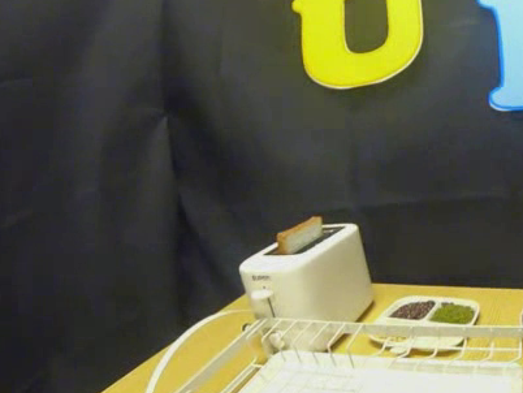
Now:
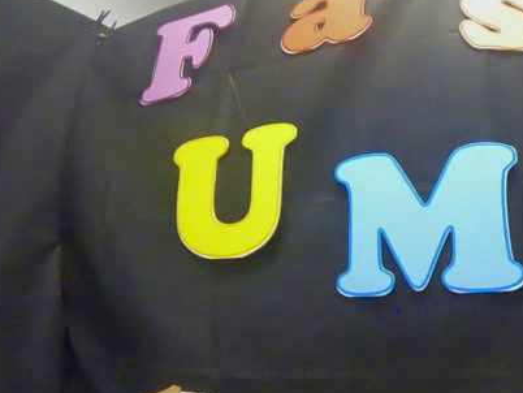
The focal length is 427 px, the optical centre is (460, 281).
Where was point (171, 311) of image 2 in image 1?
[301, 152]
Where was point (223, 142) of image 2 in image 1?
out of view
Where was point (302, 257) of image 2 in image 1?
[446, 79]
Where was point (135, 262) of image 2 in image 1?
[257, 110]
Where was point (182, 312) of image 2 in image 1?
[315, 151]
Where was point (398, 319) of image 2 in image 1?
out of view
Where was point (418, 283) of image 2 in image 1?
out of view
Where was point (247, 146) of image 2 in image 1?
out of view
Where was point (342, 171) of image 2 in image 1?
out of view
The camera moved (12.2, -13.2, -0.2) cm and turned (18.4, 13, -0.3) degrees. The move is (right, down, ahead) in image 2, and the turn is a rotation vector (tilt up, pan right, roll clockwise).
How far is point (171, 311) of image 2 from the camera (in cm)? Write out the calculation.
Match in image 1: (301, 152)
Lens distortion: too large to triangulate
Depth ~ 79.2 cm
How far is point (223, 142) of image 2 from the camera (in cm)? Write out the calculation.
Match in image 1: out of view, so can't triangulate
Depth ~ 77.8 cm
